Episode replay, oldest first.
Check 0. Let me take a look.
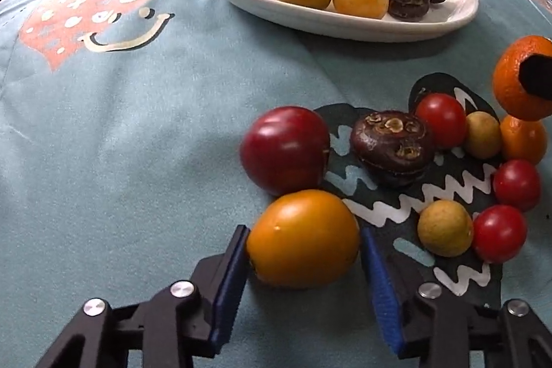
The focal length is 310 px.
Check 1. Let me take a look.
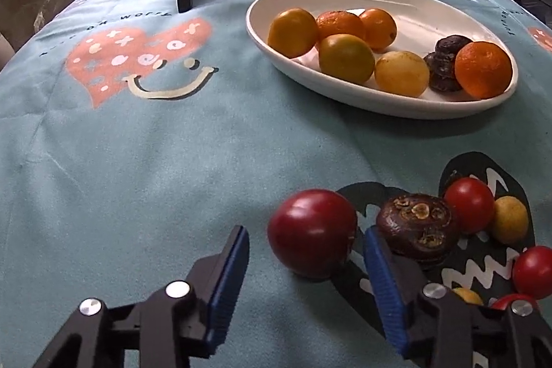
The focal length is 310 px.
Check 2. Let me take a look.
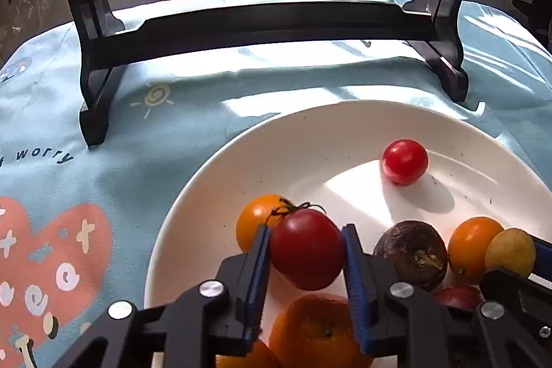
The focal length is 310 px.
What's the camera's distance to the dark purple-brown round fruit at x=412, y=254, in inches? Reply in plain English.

Close to 5.6 in.

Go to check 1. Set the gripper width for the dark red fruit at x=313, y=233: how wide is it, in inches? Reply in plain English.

Around 1.4 in, I'd say.

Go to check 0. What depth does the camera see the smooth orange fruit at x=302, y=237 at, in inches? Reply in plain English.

About 3.9 in from the camera.

